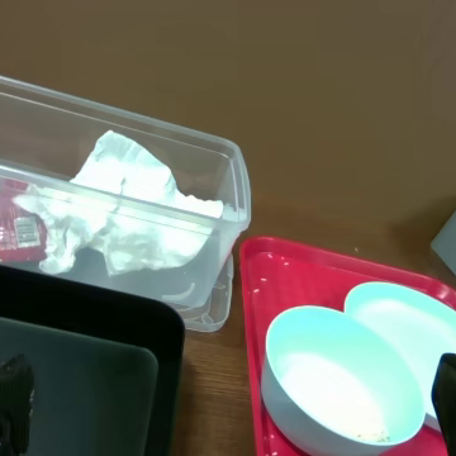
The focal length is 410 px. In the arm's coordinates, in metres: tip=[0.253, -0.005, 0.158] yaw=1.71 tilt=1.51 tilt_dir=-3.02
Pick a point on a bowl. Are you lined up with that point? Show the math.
Bowl: at (342, 394)
Where the gripper would land if it went straight down: below the picture
Gap right in the picture ~ 0.142 m
Gap up in the picture ~ 0.154 m
Picture right, in the arm's axes = (cos(yaw), sin(yaw)) = (cos(1.71), sin(1.71)) = (-0.139, 0.990)
Picture up, in the arm's axes = (-sin(yaw), cos(yaw)) = (-0.990, -0.139)
Move = gap right * picture right + gap up * picture up = 0.142 * (-0.139, 0.990) + 0.154 * (-0.990, -0.139) = (-0.172, 0.119) m
Goal = tip + move = (0.253, -0.005) + (-0.172, 0.119) = (0.081, 0.114) m
Length of the move = sqrt((-0.172)**2 + 0.119**2) = 0.209 m
Lined up (within 0.02 m)? 0.209 >= 0.02, so no
